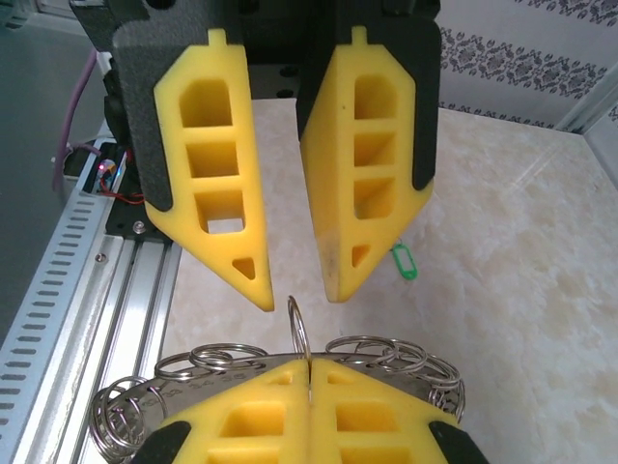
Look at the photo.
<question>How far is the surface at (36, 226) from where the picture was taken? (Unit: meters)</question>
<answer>approx. 0.389 meters</answer>
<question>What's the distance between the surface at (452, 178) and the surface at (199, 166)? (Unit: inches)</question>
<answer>approx. 21.7 inches</answer>
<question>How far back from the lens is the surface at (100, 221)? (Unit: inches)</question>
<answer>approx. 16.1 inches</answer>
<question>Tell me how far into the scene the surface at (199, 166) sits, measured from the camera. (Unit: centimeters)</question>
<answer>approx. 9.2 centimeters</answer>
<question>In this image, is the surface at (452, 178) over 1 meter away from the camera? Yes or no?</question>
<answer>no</answer>
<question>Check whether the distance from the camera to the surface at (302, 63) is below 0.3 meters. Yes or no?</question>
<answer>yes</answer>
